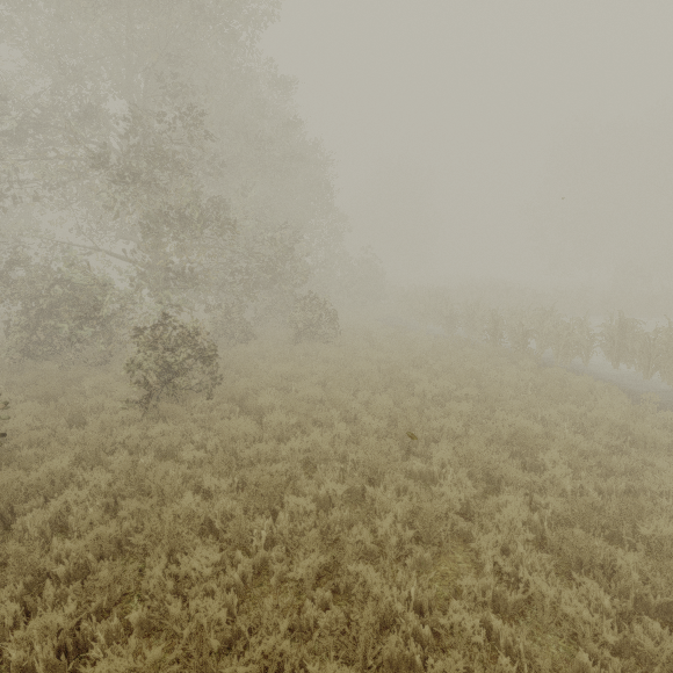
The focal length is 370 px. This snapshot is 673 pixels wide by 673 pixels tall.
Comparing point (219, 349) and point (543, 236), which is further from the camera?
point (543, 236)

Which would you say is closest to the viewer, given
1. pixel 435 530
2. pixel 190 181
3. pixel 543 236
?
pixel 435 530

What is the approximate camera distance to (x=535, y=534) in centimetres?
516

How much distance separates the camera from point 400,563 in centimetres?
479

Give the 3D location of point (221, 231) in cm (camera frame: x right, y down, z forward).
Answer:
(-383, -349, 1221)

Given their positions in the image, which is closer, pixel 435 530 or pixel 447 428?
pixel 435 530

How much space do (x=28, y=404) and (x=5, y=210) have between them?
843cm

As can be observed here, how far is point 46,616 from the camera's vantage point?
3629 mm

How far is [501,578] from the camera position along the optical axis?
4.60 m

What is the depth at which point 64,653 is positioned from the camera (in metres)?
3.72

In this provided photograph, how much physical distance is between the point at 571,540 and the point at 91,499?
650 cm

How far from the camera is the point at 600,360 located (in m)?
14.3

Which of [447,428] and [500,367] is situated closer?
[447,428]

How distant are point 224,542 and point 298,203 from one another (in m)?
20.6

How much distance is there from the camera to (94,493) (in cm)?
599

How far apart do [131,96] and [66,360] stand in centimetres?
1116

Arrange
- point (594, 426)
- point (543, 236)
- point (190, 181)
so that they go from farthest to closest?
point (543, 236) → point (190, 181) → point (594, 426)

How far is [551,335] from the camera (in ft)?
44.3

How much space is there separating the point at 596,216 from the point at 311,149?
112 feet

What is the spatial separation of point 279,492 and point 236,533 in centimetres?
80

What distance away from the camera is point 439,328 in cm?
2104
